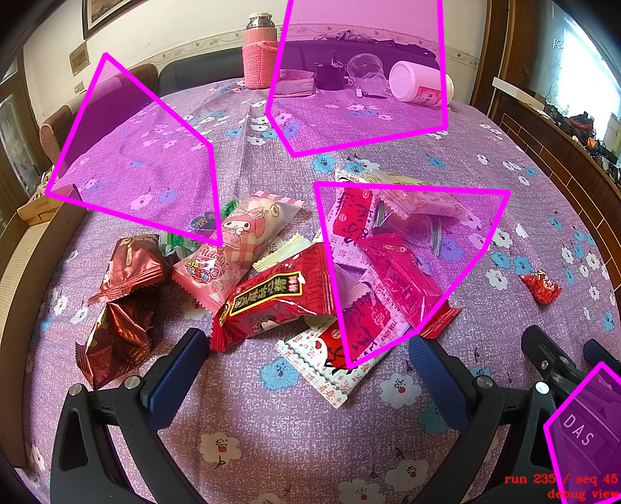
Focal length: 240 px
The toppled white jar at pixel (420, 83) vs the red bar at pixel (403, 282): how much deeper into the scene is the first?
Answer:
About 18.4 centimetres.
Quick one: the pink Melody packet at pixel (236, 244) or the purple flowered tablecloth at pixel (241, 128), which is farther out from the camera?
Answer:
The purple flowered tablecloth.
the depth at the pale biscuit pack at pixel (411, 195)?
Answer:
About 12.7 centimetres.
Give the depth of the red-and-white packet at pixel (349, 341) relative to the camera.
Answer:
About 10.1 centimetres.
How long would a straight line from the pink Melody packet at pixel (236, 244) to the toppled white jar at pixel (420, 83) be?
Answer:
About 41.4 centimetres.
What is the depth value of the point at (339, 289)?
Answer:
About 11.2 centimetres.
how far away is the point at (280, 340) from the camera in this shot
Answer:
About 10.6 centimetres.
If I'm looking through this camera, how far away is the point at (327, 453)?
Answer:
About 7.9 centimetres.
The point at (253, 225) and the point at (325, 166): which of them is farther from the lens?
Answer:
The point at (325, 166).
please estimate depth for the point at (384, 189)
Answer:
About 13.2 centimetres.
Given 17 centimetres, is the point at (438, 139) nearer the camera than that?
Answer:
No.
